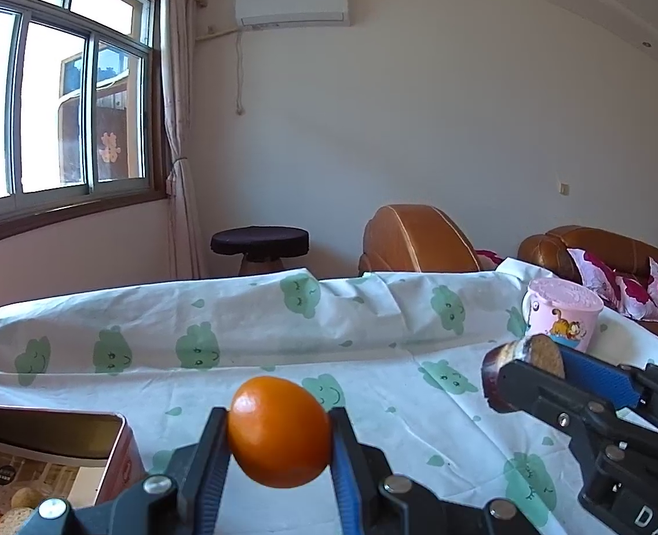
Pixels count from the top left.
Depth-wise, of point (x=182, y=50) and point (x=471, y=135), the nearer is point (x=182, y=50).
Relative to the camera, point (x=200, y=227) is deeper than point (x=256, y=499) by 228 cm.
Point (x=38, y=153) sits 111 cm from the camera.
